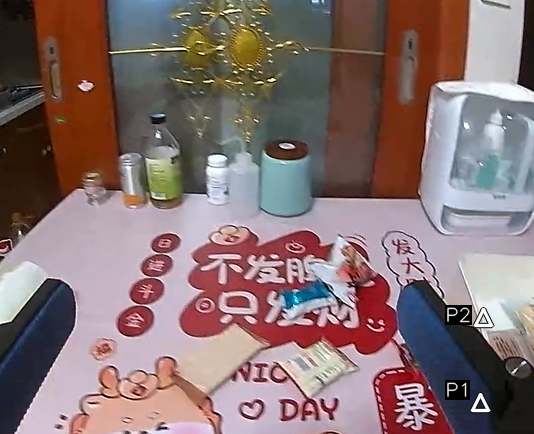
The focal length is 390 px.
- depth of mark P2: 52 cm.
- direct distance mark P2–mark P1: 56 cm.
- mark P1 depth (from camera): 7 cm.
